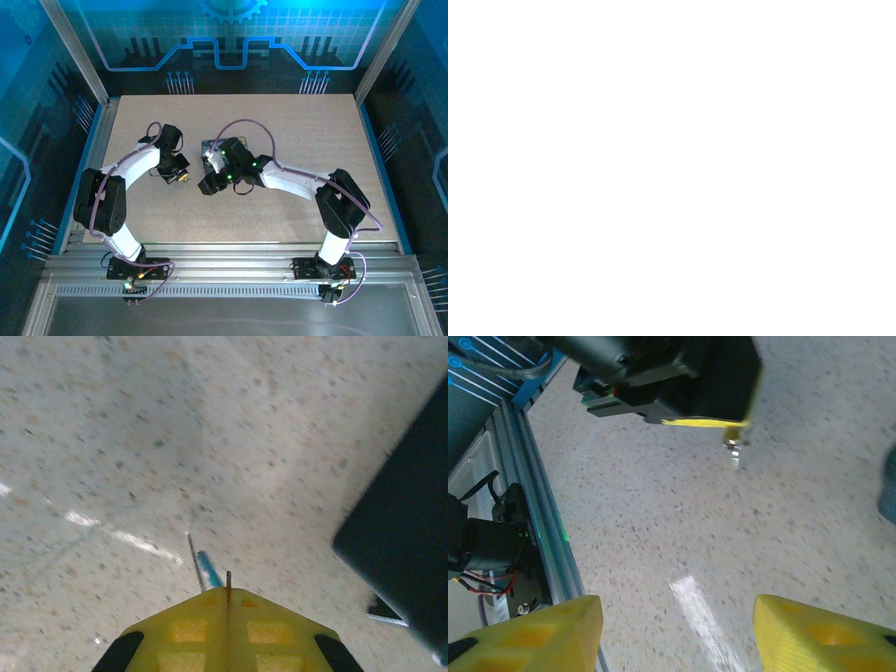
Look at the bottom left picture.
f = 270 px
Input: Tell me the distance between the camera and the dark block located at column 409, row 539. (Unit: meters)
Output: Roughly 0.124 meters.
Input: Estimate the true distance between the spot at column 17, row 541 and the dark block located at column 409, row 539. (Unit: meters)
Output: Roughly 0.177 meters.
Input: Range to the spot at column 223, row 445 in meters?
Output: Roughly 0.124 meters.
